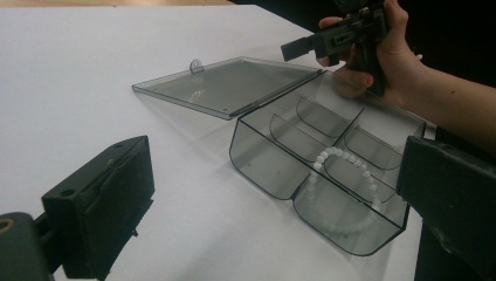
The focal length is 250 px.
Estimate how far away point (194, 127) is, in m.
0.231
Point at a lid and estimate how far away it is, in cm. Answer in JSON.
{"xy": [222, 89], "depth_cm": 27.8}
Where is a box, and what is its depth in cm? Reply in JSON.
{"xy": [317, 143], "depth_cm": 23.7}
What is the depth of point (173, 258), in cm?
13.9
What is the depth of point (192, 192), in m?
0.176
